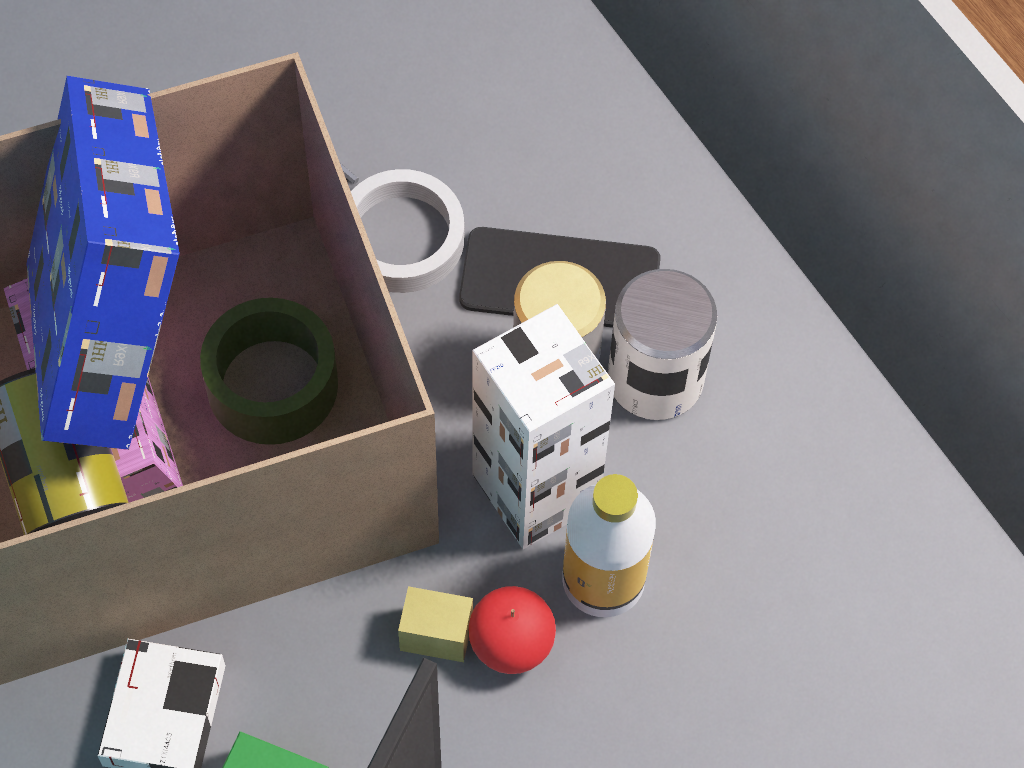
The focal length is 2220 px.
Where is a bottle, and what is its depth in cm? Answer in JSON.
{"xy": [608, 547], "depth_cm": 151.1}
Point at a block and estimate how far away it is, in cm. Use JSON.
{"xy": [435, 624], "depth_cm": 156.4}
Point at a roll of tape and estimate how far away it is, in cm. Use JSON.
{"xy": [255, 330], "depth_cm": 168.6}
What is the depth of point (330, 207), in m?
1.62
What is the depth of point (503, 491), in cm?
159.9
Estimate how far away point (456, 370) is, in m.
1.70
